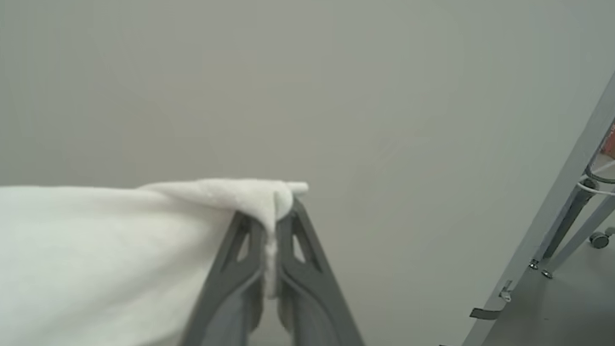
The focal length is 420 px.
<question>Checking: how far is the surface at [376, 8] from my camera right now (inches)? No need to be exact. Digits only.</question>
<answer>17</answer>
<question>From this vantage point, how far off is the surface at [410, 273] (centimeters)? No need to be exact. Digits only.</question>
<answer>60</answer>
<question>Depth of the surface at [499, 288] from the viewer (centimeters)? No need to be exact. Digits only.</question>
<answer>61</answer>
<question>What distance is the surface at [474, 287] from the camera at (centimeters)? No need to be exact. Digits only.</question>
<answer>61</answer>
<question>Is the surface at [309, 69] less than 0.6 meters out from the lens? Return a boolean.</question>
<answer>true</answer>
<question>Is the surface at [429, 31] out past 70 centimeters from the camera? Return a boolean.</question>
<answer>false</answer>
